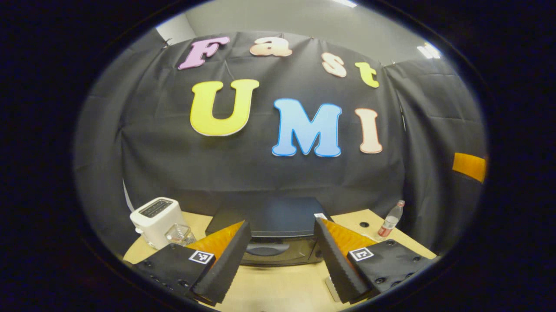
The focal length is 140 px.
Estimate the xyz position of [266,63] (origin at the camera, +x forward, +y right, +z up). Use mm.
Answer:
(579, -63, 578)

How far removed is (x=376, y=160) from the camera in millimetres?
722

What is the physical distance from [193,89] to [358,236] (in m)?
0.83

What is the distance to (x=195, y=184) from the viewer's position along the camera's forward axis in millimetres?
584

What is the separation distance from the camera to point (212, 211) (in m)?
0.61

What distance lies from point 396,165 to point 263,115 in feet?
3.25

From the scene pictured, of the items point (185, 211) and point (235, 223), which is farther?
point (185, 211)

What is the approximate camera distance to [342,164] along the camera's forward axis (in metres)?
0.69

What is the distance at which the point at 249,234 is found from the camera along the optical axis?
0.14 m

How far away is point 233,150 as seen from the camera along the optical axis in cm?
61.1

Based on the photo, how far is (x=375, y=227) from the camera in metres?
0.49

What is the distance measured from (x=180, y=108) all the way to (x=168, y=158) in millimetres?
294

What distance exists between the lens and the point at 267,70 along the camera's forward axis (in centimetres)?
58.7

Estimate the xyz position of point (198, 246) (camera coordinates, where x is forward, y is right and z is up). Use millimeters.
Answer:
(73, -62, -78)

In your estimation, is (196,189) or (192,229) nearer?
(192,229)

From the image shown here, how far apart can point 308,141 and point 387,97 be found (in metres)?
0.79

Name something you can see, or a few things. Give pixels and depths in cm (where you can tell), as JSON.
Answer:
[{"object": "plastic bottle", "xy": [390, 221]}, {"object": "table", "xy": [278, 290]}, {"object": "small clear glass", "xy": [179, 235]}, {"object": "electric oven", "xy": [278, 236], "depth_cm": 28.6}, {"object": "white toaster", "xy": [156, 219]}]

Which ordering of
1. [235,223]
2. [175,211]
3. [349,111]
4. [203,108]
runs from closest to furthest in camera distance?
[235,223] → [175,211] → [203,108] → [349,111]
